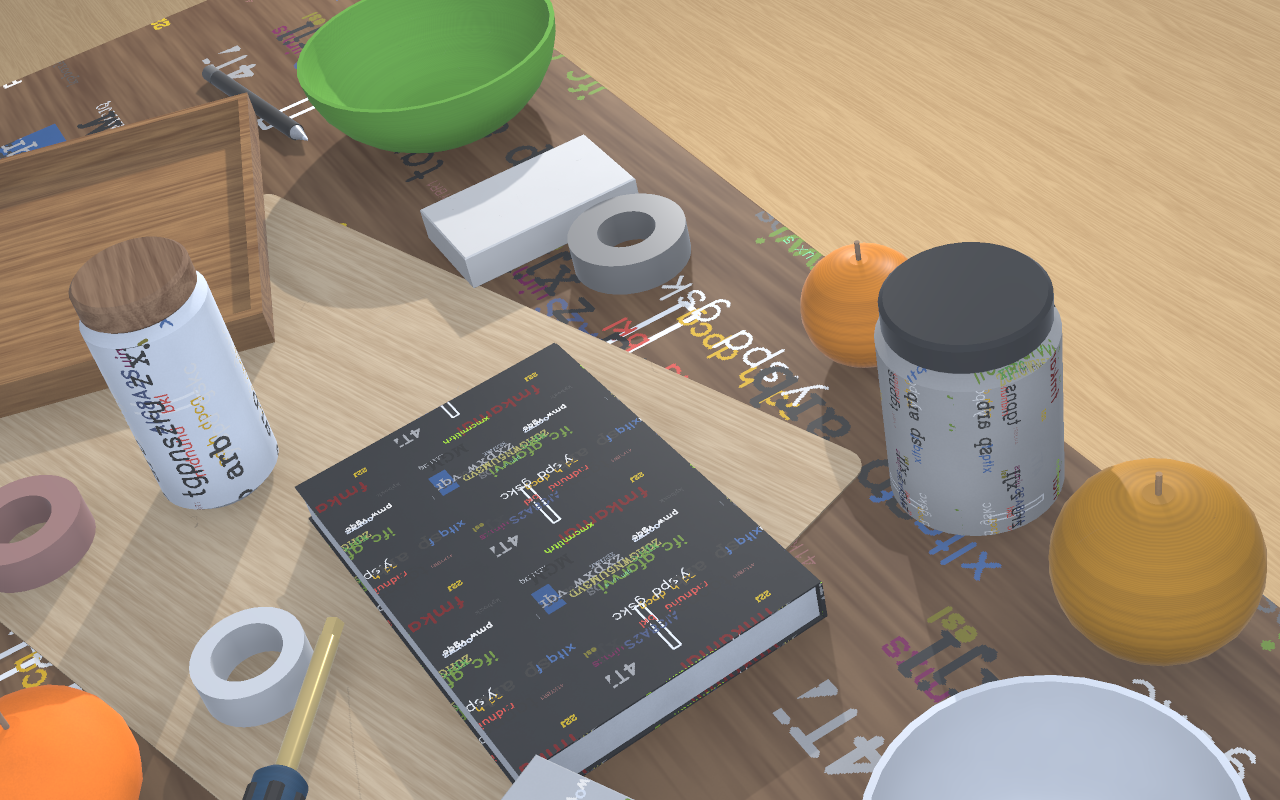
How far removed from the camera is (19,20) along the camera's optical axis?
302.3cm

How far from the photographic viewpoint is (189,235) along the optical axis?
1.005m

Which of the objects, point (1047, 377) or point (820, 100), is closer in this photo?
point (1047, 377)

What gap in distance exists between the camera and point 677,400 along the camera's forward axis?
0.822m

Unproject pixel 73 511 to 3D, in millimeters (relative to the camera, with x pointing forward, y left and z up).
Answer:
(811, 272, -54)

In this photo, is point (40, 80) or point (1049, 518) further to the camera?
point (40, 80)

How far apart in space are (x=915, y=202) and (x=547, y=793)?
1.625 metres

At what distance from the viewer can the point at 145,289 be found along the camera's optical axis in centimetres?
74.4

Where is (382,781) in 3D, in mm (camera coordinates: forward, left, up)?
(682, 104, -154)

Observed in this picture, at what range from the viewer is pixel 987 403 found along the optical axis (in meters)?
0.666

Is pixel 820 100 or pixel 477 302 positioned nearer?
pixel 477 302

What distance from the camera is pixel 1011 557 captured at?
0.712 m

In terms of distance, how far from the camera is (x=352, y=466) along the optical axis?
2.607 ft

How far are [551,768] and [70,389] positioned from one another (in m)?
0.417

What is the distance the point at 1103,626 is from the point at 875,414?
191 mm

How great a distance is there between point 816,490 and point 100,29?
249.9cm

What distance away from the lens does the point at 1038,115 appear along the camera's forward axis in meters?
2.241
